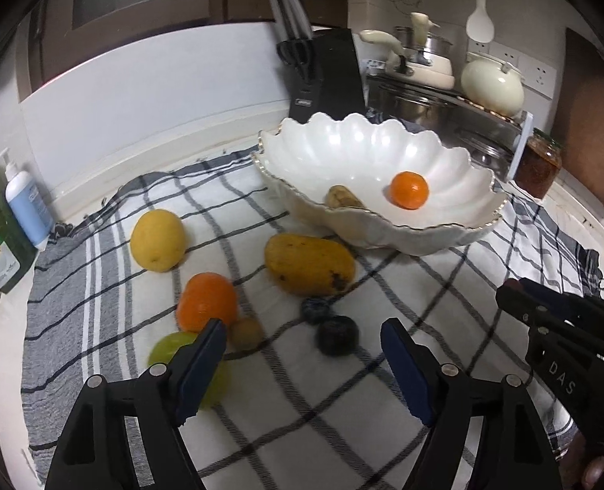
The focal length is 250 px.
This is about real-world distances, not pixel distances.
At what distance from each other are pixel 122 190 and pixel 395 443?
0.43 meters

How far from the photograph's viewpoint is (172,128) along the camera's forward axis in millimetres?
367

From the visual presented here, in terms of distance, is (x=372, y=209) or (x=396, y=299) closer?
(x=396, y=299)

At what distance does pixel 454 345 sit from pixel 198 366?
0.580ft

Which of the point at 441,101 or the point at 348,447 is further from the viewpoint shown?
the point at 441,101

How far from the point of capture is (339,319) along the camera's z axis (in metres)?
0.15

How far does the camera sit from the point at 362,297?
0.19 m

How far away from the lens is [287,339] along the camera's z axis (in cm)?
16.2

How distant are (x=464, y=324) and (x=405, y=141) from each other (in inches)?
11.27

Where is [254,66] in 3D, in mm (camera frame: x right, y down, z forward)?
(-93, -356, 385)

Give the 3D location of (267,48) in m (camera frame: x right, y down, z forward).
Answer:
(-0.070, -0.396, 0.370)

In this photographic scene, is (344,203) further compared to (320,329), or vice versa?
(344,203)

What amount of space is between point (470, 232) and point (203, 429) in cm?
23.4

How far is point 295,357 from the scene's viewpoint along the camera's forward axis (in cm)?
15.2

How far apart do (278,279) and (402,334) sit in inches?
4.20

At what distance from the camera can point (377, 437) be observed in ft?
0.36

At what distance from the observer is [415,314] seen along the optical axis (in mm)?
174

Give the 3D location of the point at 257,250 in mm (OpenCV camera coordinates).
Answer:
(-41, 5, 225)

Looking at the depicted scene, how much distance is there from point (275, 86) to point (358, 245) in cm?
43.5

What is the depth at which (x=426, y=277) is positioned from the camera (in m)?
0.20

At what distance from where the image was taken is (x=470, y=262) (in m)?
0.21

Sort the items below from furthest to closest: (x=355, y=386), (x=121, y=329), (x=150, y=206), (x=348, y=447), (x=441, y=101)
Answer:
(x=441, y=101), (x=150, y=206), (x=121, y=329), (x=355, y=386), (x=348, y=447)

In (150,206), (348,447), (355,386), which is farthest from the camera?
(150,206)
